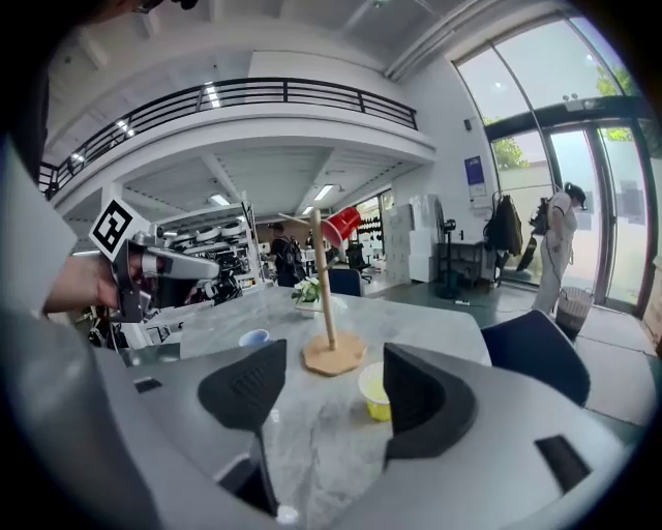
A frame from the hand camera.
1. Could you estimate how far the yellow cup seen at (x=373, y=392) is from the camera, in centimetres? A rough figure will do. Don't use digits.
Eighteen centimetres
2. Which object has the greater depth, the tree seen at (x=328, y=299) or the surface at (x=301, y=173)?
The surface at (x=301, y=173)
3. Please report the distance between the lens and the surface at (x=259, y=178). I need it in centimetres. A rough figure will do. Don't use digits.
Two hundred ninety-six centimetres
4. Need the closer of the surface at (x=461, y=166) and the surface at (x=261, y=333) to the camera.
The surface at (x=261, y=333)
